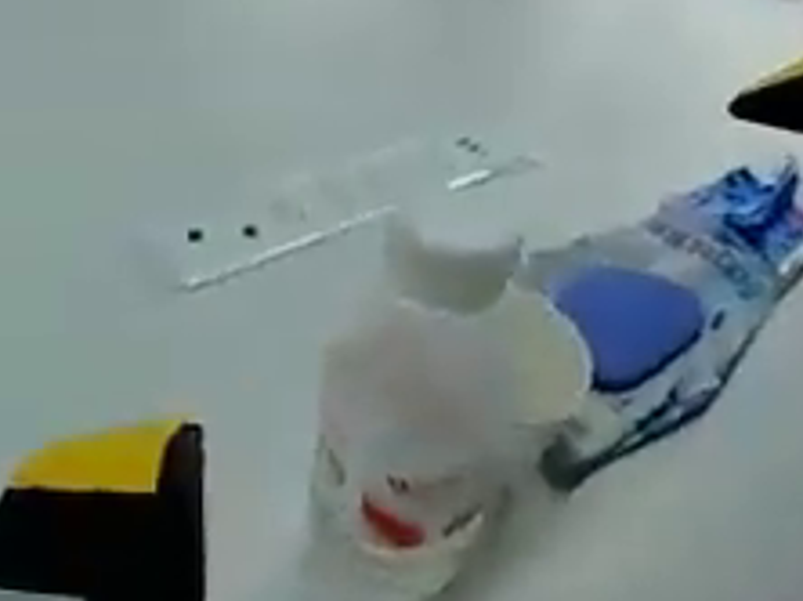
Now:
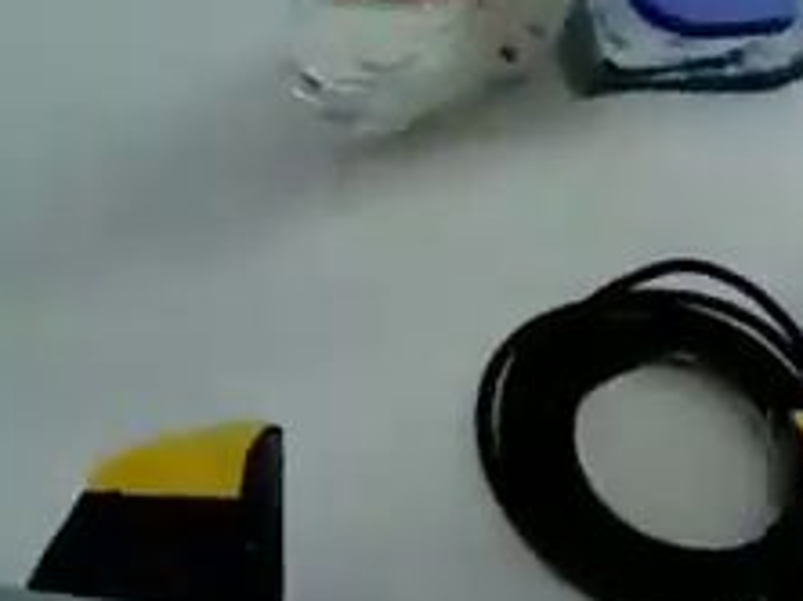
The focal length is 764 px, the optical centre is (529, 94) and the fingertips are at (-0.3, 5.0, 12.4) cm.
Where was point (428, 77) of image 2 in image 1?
[452, 549]
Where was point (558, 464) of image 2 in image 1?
out of view
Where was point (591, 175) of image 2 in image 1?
[604, 564]
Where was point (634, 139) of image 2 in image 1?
[623, 507]
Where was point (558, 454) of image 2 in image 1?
out of view
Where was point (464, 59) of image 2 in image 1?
[476, 527]
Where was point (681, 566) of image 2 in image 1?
out of view
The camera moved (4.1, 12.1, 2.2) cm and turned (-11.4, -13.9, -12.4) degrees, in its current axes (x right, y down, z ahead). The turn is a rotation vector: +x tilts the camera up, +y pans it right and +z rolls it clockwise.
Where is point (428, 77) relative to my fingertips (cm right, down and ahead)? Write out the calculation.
Match in image 1: (452, 549)
Lens distortion: too large to triangulate
Estimated depth ≈ 26.0 cm
Right of the camera = (x − centre x) × depth ÷ focal length = (428 − 529) × 26.0 ÷ 764 = -3.4 cm
Down from the camera = (y − centre y) × depth ÷ focal length = (77 − 94) × 26.0 ÷ 764 = -0.6 cm
Offset = (right, down, depth) − fingertips = (-3.4, -0.6, 26.0) − (-0.3, 5.0, 12.4) = (-3.1, -5.6, 13.6) cm
Between the fingers? no
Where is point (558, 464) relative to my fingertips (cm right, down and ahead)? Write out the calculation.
Match in image 1: out of view, so can't triangulate
Estimated depth ≈ 18.1 cm
Right of the camera ≈ 0.8 cm
Down from the camera ≈ 9.5 cm
Offset = (right, down, depth) − fingertips = (0.8, 9.5, 18.1) − (-0.3, 5.0, 12.4) = (1.1, 4.5, 5.7) cm
Between the fingers? no
